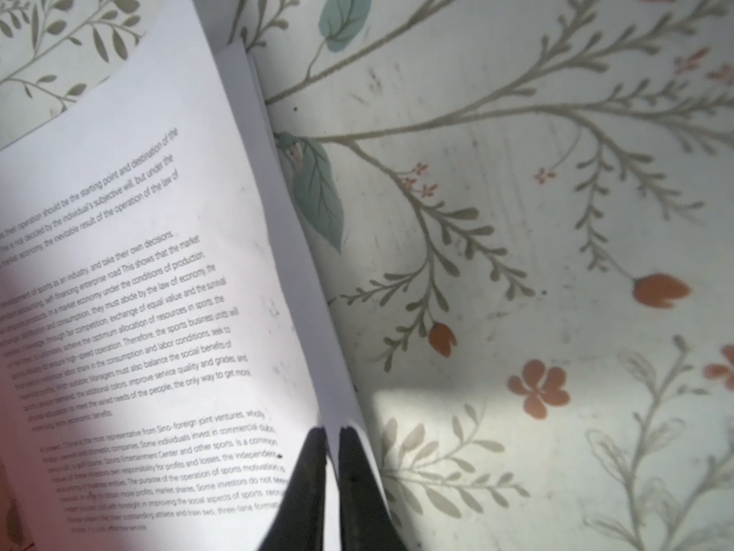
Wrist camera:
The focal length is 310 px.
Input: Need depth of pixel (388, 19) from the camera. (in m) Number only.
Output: 0.089
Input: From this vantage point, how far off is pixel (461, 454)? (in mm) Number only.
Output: 109
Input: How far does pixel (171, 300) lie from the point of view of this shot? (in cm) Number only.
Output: 11.7
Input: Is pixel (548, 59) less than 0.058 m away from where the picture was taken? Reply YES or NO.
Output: NO
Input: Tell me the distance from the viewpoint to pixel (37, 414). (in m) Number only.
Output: 0.141
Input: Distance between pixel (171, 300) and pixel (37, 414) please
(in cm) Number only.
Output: 10.9
